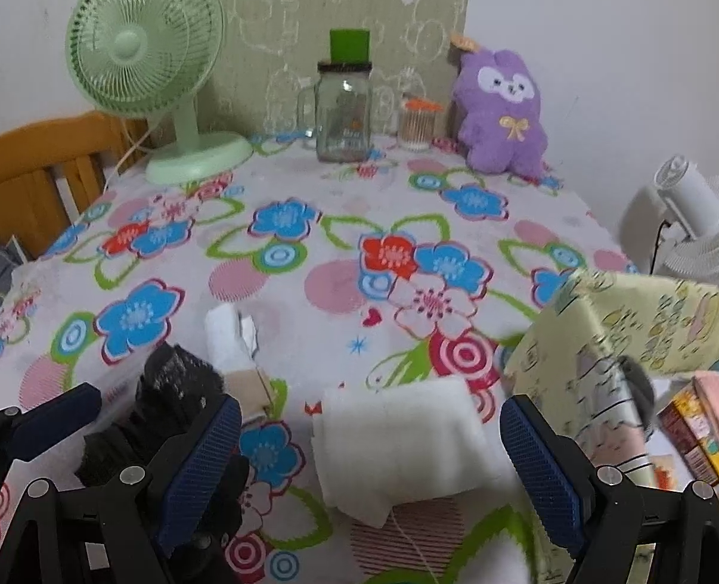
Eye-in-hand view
Tell me the distance between the camera and the spot at pixel (244, 345).
[A] 85 cm
[B] 44 cm
[C] 12 cm
[D] 23 cm
-> [D] 23 cm
Given the spot at pixel (322, 67) and the spot at pixel (148, 274), return the one farther from the camera.
[A] the spot at pixel (322, 67)
[B] the spot at pixel (148, 274)
-> [A] the spot at pixel (322, 67)
which one closer to camera, the spot at pixel (278, 461) or the spot at pixel (614, 145)?
[A] the spot at pixel (278, 461)
[B] the spot at pixel (614, 145)
-> [A] the spot at pixel (278, 461)
